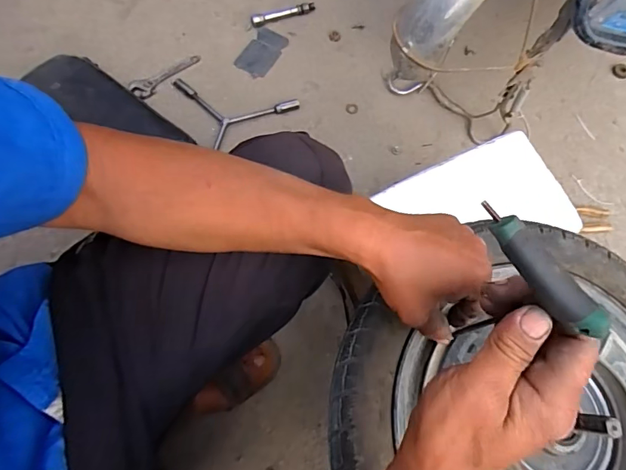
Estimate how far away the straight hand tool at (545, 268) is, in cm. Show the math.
Edges: (482, 204), (607, 338)
Real span across the line of sight ≈ 10.2 cm
Apparent span = sqrt((607 - 482)^2 + (338 - 204)^2) = 183 px
Focal length ≈ 450 px
Distance from the camera = focal length * real span / apparent span = 450 * 10.2 / 183 = 25.1 cm
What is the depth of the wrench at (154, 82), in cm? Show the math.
Edges: (131, 93), (200, 58)
Real span across the line of sight ≈ 15.5 cm
Apparent span = sqrt((200 - 131)^2 + (93 - 58)^2) = 77 px
Distance from the camera = focal length * real span / apparent span = 450 * 15.5 / 77 = 90.6 cm
